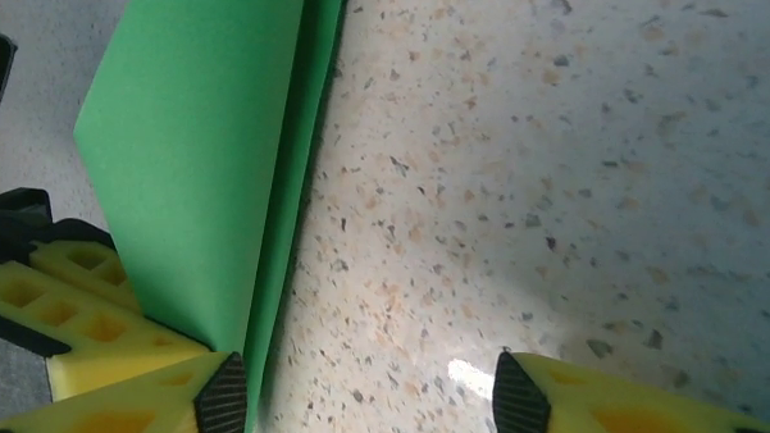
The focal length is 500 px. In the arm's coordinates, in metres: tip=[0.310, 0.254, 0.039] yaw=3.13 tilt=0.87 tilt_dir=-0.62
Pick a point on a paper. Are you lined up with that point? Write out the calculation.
Paper: at (213, 123)
Going straight down, the gripper lands at: (462, 341)
Gap right in the picture ≈ -0.046 m
Gap up in the picture ≈ 0.051 m
Picture right, in the arm's axes = (cos(yaw), sin(yaw)) = (cos(3.13), sin(3.13)) = (-1.000, 0.012)
Picture up, in the arm's axes = (-sin(yaw), cos(yaw)) = (-0.012, -1.000)
Move = gap right × picture right + gap up × picture up = -0.046 × (-1.000, 0.012) + 0.051 × (-0.012, -1.000) = (0.045, -0.052) m
Target = tip + move = (0.310, 0.254) + (0.045, -0.052) = (0.355, 0.202) m
Length of the move = √(0.045² + (-0.052)²) = 0.069 m
Lined up (within 0.02 m)? 0.069 ≥ 0.02, so no
